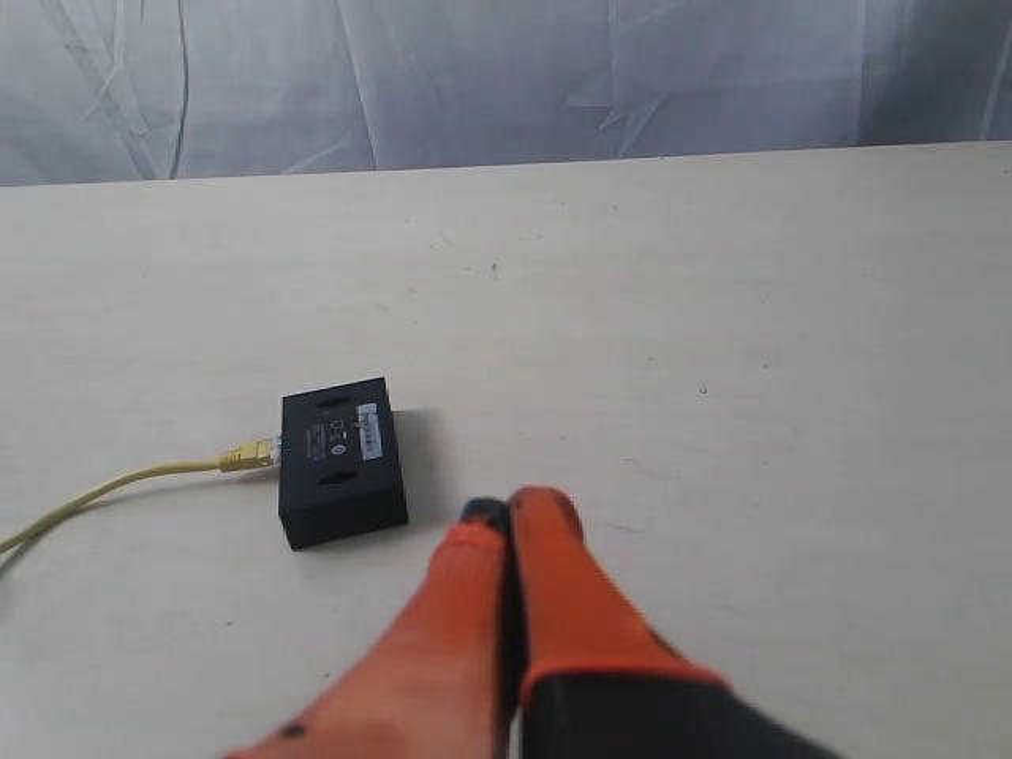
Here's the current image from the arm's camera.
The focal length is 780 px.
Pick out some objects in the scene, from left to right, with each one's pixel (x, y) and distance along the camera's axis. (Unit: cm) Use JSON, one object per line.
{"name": "yellow ethernet cable", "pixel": [263, 453], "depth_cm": 38.0}
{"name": "black rectangular box", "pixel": [340, 475], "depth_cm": 35.1}

